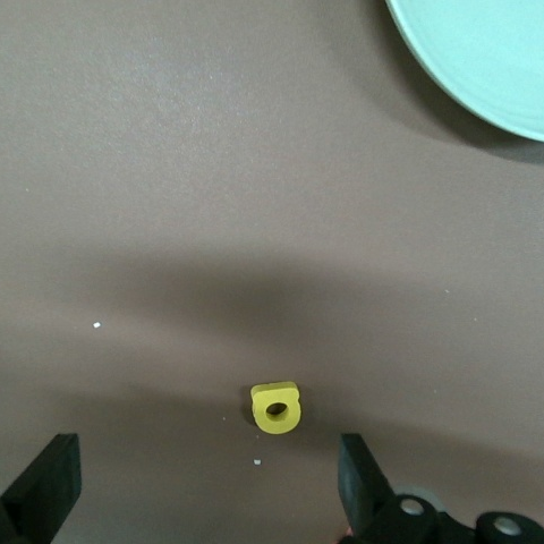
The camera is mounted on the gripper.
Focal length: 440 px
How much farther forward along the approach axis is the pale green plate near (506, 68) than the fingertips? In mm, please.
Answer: 48 mm
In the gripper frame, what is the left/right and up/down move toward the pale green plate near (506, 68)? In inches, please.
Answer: 5.2 in to the right, 6.1 in up
